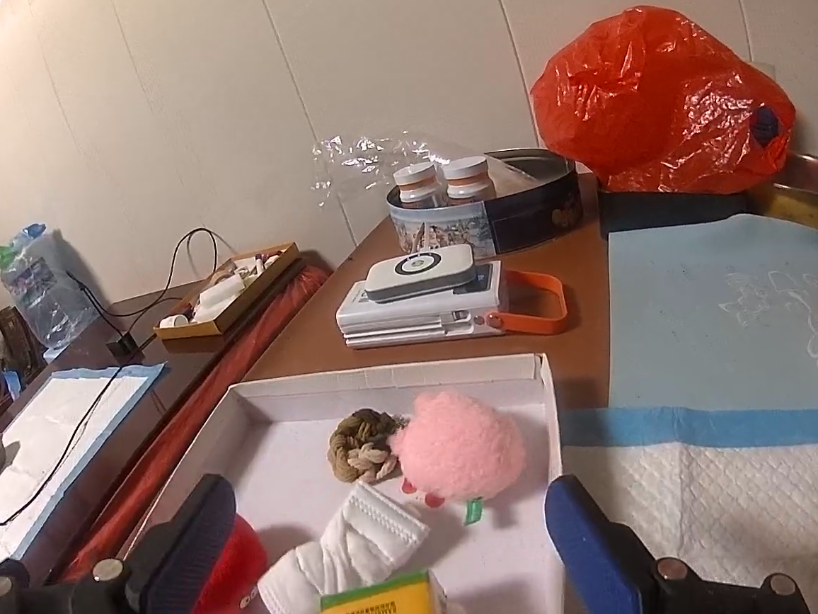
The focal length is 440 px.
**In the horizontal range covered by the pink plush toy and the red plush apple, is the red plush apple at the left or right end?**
left

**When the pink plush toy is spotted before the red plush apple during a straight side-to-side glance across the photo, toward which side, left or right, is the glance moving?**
left

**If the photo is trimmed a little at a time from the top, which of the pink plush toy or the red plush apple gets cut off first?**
the pink plush toy

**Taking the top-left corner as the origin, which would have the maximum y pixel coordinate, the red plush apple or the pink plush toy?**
the red plush apple

